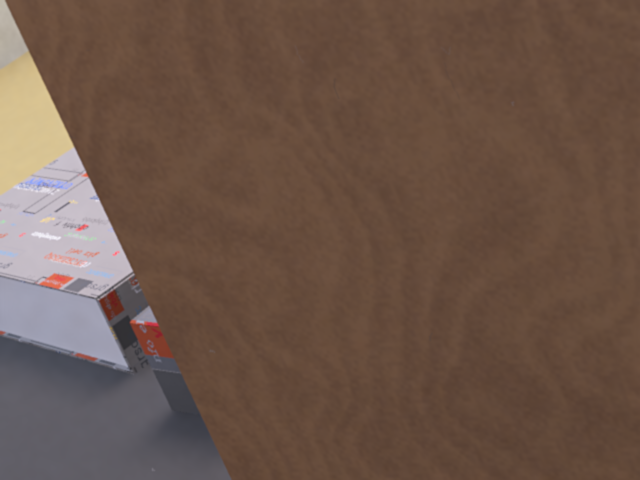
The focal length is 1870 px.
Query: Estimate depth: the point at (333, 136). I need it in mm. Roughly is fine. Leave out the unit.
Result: 356
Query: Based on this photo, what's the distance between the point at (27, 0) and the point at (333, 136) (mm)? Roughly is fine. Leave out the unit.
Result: 69
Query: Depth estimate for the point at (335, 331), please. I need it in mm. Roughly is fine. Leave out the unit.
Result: 383
